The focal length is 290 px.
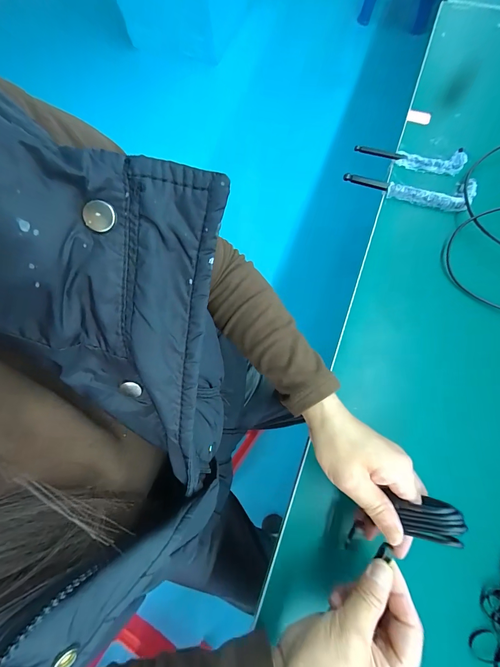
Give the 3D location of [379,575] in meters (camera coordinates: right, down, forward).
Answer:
(0.101, 0.189, 0.228)

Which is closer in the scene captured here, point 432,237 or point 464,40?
point 432,237

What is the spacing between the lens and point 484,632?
0.274m

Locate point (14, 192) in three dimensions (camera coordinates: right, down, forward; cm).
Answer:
(-7.1, -4.3, 8.8)

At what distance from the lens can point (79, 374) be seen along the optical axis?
0.137m

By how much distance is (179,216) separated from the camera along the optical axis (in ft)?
0.352

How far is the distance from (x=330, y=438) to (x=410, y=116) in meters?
0.539

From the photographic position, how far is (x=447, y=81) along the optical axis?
25.65 inches

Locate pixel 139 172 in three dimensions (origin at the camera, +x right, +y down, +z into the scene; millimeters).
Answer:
(-39, -57, 102)

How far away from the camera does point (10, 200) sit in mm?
88

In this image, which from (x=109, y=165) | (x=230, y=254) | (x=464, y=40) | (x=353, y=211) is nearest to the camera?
(x=109, y=165)

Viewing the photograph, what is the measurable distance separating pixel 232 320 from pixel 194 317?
200 millimetres

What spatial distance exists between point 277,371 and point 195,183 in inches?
8.35

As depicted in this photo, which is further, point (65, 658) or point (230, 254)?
point (230, 254)

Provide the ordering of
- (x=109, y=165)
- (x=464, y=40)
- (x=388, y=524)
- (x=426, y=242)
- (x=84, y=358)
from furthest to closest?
1. (x=464, y=40)
2. (x=426, y=242)
3. (x=388, y=524)
4. (x=84, y=358)
5. (x=109, y=165)

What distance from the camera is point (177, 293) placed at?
11.7 centimetres

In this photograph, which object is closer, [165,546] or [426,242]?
[165,546]

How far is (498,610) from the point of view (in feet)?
0.901

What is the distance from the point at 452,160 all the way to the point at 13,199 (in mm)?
560

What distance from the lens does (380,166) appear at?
1.561 ft

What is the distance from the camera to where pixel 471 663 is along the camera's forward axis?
271 millimetres

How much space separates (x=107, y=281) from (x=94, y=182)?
1.34 inches

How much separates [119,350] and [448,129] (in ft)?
1.906
